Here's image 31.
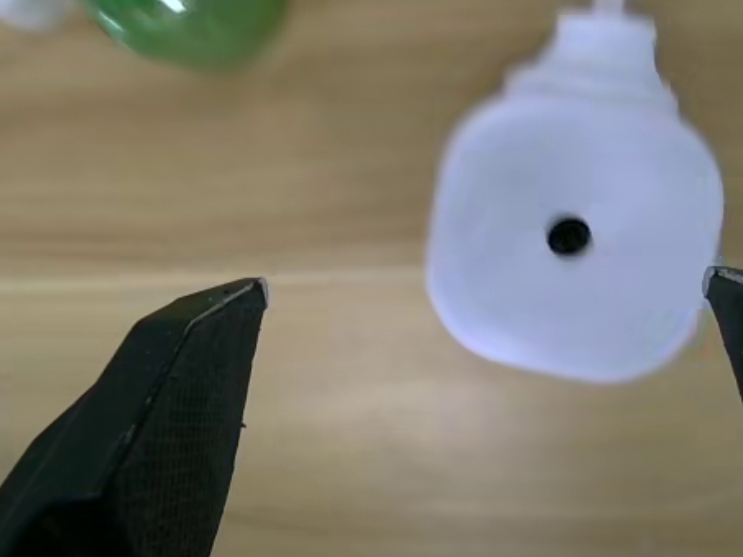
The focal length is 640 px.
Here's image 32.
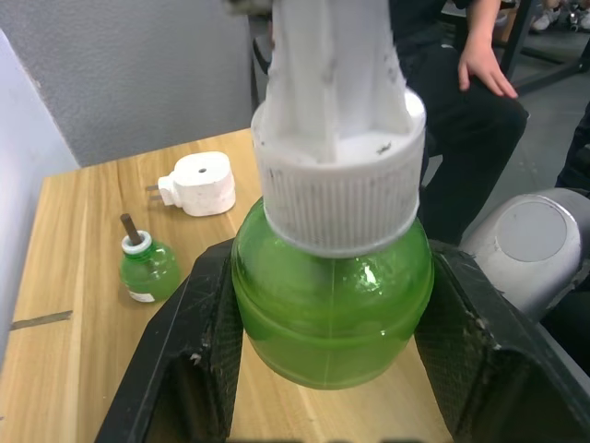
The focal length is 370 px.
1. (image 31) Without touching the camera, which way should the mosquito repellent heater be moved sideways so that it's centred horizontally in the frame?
left
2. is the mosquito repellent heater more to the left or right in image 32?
left
